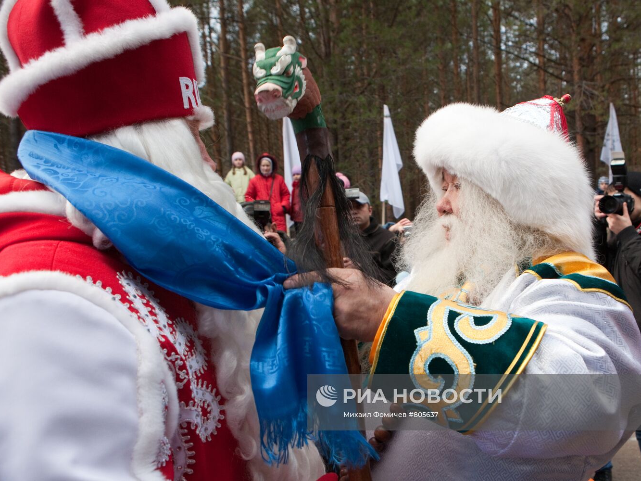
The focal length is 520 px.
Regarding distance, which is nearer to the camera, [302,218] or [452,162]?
[302,218]

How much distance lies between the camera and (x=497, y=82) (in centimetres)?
1396

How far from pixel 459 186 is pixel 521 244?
0.34 meters

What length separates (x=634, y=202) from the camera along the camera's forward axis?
385 centimetres

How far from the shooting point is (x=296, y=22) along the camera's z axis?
12.1m

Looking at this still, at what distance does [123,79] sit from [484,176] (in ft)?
4.34

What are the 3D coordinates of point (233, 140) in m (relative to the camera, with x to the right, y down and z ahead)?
(-2.25, -2.59, 13.35)

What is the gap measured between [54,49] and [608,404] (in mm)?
1654

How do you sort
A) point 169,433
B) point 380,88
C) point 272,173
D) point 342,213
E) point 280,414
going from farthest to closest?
point 380,88 → point 272,173 → point 342,213 → point 280,414 → point 169,433

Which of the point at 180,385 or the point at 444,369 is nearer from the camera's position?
the point at 180,385

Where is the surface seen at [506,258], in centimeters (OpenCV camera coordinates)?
(68, 7, 191)

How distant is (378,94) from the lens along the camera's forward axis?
12.6 meters

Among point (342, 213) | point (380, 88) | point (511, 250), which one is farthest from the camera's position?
point (380, 88)

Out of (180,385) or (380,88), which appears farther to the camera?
(380,88)

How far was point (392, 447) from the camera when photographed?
6.29 ft

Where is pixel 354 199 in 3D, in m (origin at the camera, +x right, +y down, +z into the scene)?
(0.30, -0.37, 4.62)

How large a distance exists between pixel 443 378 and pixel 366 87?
11191 millimetres

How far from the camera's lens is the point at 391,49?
40.0 feet

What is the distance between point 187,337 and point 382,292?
53 cm

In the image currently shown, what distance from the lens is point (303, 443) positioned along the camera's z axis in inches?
50.5

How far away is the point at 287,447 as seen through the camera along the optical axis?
4.21ft

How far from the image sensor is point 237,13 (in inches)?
496

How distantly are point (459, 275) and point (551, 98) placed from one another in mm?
962
